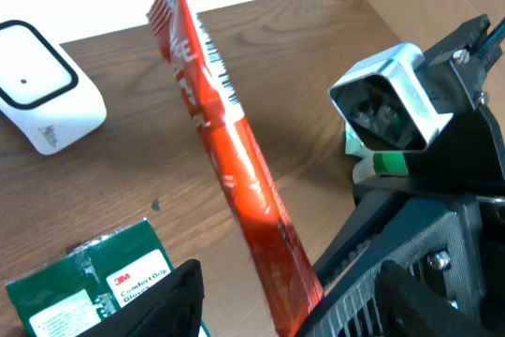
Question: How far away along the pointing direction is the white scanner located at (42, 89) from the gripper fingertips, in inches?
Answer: 10.0

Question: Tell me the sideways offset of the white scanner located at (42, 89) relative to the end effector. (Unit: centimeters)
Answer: left 26.3

